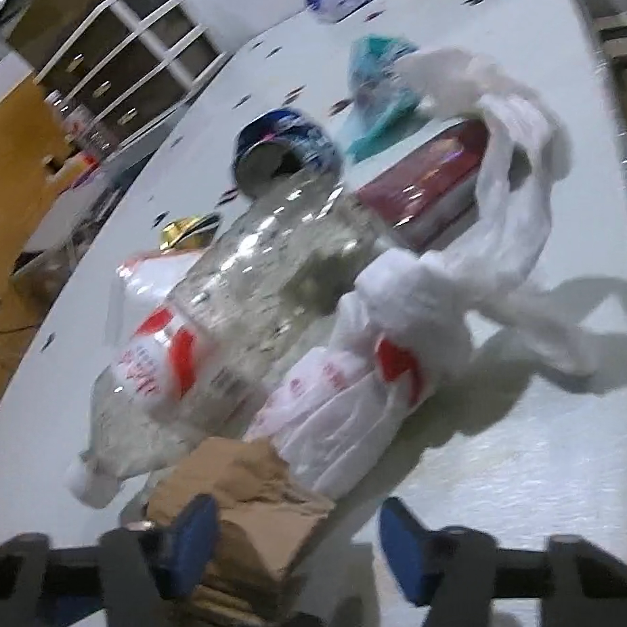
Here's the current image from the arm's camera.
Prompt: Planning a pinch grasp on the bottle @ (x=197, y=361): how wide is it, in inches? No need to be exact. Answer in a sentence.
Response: The estimated width of the bottle @ (x=197, y=361) is 3 in.

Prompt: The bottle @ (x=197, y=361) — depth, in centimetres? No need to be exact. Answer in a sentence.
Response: From where the picture was taken, the bottle @ (x=197, y=361) is about 25 cm away.

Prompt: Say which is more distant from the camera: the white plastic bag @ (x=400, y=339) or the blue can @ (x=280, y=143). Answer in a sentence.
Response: Between the white plastic bag @ (x=400, y=339) and the blue can @ (x=280, y=143), the one lying at greater depth is the blue can.

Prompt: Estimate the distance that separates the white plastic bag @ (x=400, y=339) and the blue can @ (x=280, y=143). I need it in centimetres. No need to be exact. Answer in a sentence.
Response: distance from the white plastic bag @ (x=400, y=339) to the blue can @ (x=280, y=143) is roughly 23 cm

